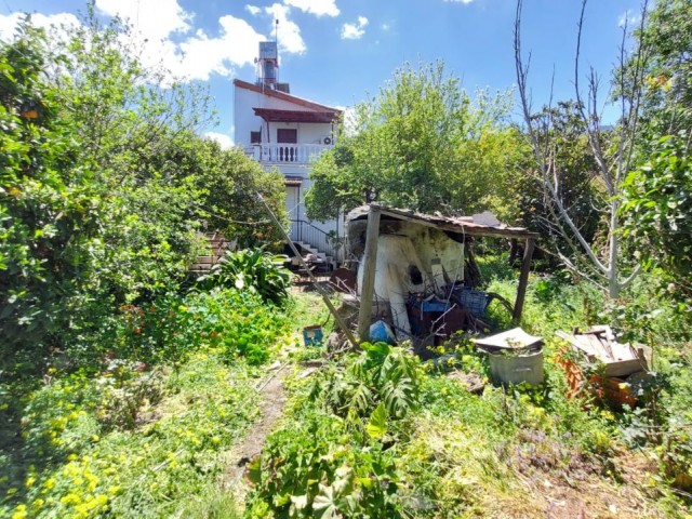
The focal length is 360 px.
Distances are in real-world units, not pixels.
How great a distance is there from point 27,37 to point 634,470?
22.8 ft

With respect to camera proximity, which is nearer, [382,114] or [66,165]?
[66,165]

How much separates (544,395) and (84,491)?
180 inches

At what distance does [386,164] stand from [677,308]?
9052mm

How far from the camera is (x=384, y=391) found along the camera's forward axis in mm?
3725

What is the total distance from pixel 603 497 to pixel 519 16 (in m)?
5.97

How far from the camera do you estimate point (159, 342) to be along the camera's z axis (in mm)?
5695

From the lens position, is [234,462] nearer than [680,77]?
Yes

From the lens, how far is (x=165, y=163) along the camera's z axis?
7.65 metres

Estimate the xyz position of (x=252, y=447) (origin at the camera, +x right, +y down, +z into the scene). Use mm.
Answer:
(-935, 1875, 3586)

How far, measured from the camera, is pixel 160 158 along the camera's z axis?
7.75 meters

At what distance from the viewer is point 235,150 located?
41.0 feet

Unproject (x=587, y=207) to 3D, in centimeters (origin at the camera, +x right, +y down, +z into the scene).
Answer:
(782, -170, 1160)

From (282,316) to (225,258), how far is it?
2.30 metres

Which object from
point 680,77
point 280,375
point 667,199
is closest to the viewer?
point 667,199

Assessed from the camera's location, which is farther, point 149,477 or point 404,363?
point 404,363

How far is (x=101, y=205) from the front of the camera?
143 inches

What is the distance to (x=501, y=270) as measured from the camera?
39.9 ft

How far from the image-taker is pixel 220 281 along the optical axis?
27.8ft

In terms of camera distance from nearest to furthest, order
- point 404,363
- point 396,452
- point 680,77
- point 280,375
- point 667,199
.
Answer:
point 667,199 < point 396,452 < point 404,363 < point 280,375 < point 680,77

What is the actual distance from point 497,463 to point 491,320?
460 centimetres

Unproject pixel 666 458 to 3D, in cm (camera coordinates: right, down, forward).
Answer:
(262, 163, 293)

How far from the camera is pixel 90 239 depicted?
142 inches
